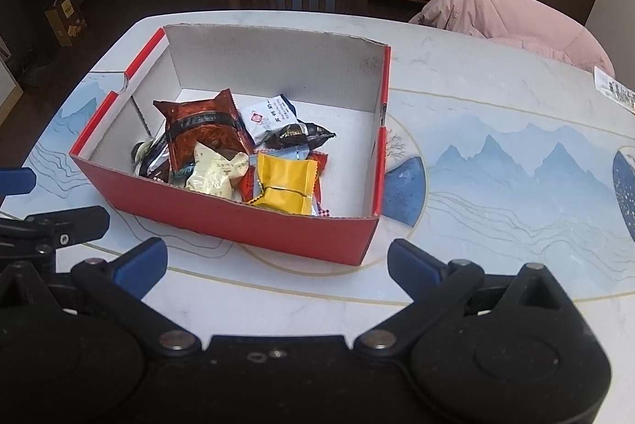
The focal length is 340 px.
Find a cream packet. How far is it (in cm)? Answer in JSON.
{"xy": [215, 173], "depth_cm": 33.2}
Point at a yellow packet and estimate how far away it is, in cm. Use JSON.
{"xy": [286, 184], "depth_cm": 29.9}
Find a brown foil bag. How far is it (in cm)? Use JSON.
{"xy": [206, 129], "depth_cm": 34.7}
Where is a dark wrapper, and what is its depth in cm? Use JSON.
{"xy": [298, 136], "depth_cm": 34.2}
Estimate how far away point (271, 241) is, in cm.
30.6
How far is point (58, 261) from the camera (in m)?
0.332
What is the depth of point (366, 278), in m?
0.312
